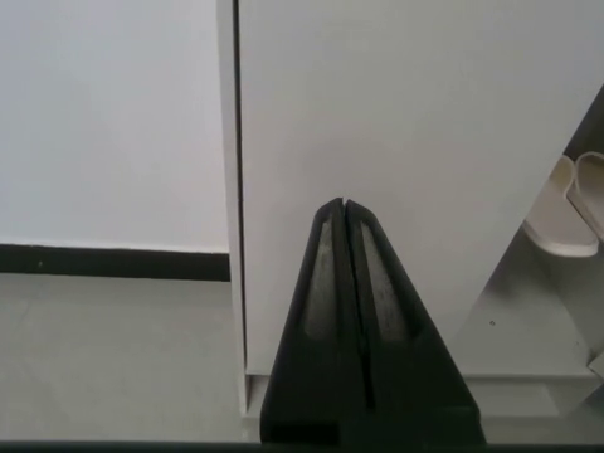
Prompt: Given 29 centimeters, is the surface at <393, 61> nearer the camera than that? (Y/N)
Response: Y.

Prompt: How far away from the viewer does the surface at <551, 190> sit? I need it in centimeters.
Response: Estimated at 33.3 centimeters.

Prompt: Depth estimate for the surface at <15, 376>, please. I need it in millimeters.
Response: The camera is 445 millimeters from the surface at <15, 376>.

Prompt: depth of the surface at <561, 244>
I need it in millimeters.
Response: I'd estimate 279 millimeters.

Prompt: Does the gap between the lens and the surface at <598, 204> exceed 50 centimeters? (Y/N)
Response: N.

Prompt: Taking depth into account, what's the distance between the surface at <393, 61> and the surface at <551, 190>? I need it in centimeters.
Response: About 23.5 centimeters.

